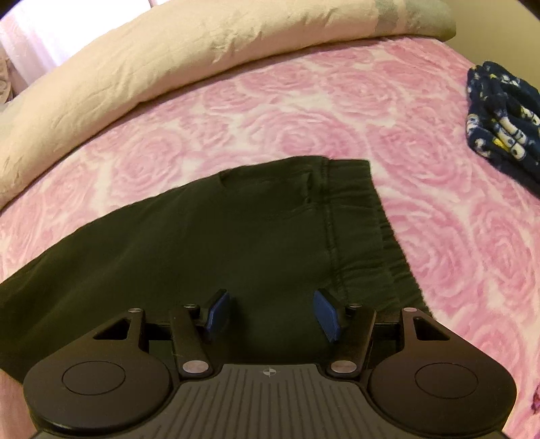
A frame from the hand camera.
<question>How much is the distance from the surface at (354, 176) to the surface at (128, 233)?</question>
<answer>0.228 m</answer>
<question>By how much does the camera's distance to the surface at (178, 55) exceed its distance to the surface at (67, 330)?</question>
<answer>0.161 m</answer>
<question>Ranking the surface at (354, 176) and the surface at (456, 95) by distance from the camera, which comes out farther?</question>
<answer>the surface at (456, 95)</answer>
